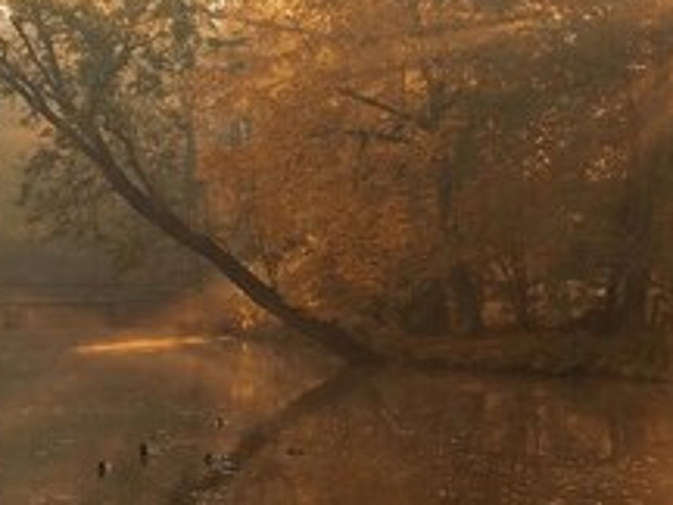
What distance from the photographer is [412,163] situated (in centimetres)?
3480

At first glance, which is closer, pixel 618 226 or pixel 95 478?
pixel 95 478

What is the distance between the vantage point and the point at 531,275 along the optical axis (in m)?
36.2

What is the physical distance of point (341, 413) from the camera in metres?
26.5

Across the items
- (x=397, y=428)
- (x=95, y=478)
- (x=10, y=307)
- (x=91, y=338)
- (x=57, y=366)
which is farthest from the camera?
(x=10, y=307)

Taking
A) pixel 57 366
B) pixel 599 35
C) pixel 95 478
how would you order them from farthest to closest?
pixel 57 366, pixel 599 35, pixel 95 478

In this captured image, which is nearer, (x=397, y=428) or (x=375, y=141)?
(x=397, y=428)

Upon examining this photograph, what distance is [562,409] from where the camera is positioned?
25946 mm

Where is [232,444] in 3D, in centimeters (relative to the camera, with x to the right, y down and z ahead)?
(-145, 270, 2255)

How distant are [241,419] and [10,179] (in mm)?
42326

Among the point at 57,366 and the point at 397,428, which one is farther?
the point at 57,366

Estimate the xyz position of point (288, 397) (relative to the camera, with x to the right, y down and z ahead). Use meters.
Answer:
(-0.88, 2.70, 29.65)

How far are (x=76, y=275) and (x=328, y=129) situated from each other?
2859 cm

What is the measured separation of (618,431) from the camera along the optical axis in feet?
75.1

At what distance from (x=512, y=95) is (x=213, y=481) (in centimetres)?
1466

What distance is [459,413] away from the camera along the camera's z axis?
25789mm

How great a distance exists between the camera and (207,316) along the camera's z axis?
52762 millimetres

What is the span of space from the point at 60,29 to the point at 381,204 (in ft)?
32.6

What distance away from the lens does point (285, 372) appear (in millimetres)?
35416

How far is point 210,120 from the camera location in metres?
46.1

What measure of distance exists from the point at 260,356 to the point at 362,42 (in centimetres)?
955

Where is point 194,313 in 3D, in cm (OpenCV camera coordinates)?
(-473, 204, 5387)

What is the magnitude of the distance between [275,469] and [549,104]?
13791mm
